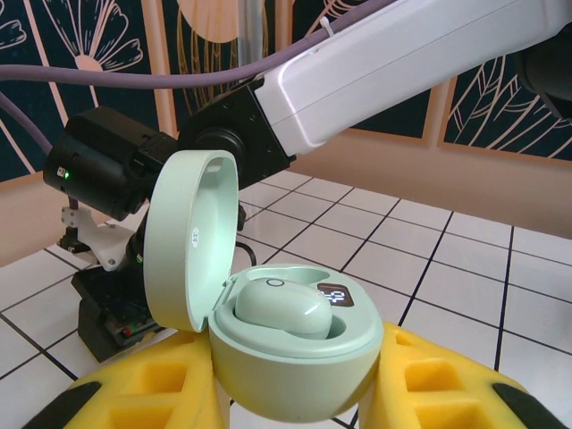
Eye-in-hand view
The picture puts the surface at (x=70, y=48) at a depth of 51cm.
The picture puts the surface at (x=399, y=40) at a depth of 20cm.
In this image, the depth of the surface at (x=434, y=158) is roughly 71cm.
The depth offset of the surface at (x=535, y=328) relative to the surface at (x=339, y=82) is 19cm.
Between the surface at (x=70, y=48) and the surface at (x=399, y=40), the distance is 50cm.
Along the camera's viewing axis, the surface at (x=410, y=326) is 40cm out.
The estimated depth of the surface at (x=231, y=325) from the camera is 7cm.
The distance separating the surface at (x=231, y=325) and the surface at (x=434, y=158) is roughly 73cm.
